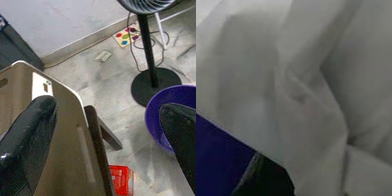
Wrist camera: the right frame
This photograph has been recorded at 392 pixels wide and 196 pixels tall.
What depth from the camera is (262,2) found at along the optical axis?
6.9 cm

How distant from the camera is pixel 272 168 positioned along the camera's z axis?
64 mm

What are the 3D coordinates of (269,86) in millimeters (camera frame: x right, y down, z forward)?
(-4, -2, 68)

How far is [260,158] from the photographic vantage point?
0.069 m

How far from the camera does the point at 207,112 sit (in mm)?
72

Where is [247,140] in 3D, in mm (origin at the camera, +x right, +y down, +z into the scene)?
(-8, 7, 71)

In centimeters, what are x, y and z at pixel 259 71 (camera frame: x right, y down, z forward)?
(-0.6, -0.5, 6.8)

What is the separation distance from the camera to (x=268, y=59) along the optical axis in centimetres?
6.7

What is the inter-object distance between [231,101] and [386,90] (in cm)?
2.6

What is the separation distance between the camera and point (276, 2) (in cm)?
6.9

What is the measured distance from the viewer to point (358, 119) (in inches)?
2.62

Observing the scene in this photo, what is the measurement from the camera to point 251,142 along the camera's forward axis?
7.1cm

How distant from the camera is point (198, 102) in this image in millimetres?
72
